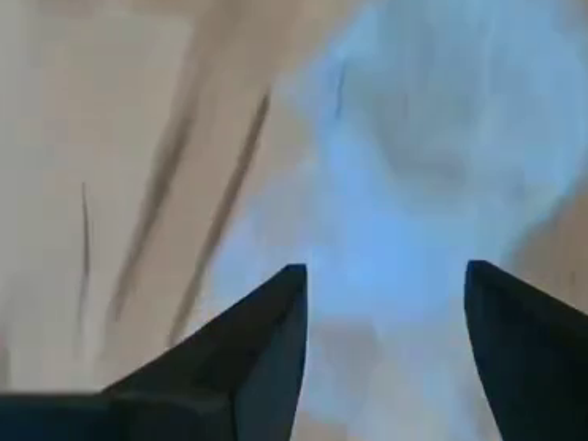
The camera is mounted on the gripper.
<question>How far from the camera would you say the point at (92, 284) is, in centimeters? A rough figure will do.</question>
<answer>25 cm.</answer>
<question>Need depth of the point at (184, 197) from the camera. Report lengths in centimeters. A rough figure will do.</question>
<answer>Close to 25 cm.</answer>
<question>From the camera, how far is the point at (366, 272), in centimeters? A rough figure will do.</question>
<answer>Looks like 25 cm.</answer>
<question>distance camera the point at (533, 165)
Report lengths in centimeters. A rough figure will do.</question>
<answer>About 26 cm.</answer>
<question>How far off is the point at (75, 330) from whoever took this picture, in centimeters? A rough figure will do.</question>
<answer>It's about 25 cm away.</answer>
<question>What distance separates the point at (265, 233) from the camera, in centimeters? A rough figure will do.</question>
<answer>It's 25 cm away.</answer>
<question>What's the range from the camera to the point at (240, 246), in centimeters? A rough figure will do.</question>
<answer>About 25 cm from the camera.</answer>
